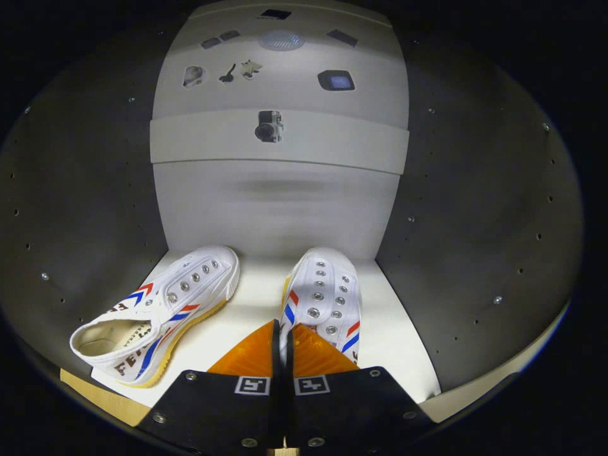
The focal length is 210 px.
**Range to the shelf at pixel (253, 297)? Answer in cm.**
Around 22.2 cm.

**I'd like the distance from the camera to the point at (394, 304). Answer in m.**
0.224 m from the camera.

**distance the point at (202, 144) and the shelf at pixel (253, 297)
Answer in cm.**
roughly 22.2 cm

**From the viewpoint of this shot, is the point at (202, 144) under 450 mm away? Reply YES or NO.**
YES

